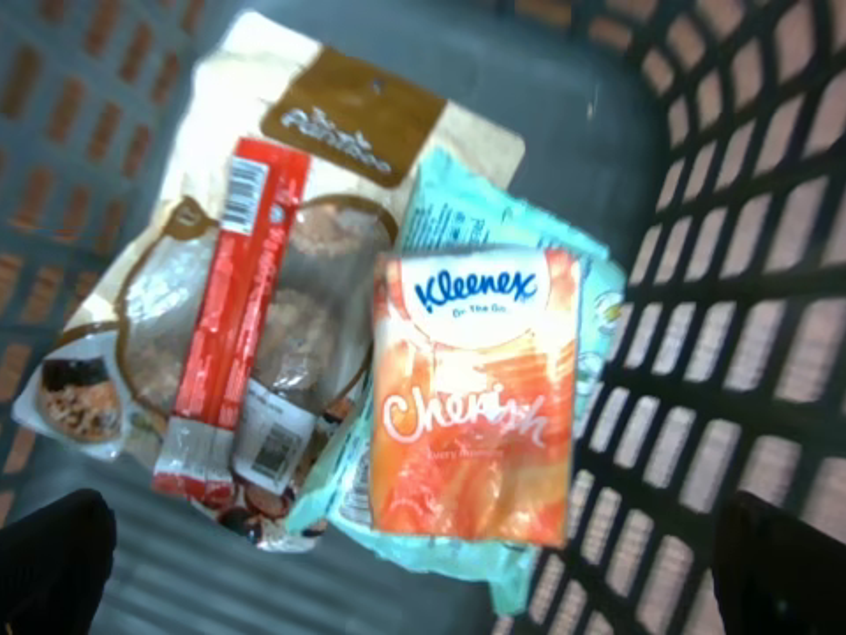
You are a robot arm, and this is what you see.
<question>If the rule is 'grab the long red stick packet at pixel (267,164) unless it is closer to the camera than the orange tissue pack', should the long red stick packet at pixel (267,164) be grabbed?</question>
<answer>yes</answer>
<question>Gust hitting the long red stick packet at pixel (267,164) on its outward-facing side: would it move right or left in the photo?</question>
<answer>right</answer>
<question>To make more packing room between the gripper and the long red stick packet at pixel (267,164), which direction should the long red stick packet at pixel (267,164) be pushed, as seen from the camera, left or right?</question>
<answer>left</answer>
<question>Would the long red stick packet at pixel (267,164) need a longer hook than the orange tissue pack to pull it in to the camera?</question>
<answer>yes</answer>
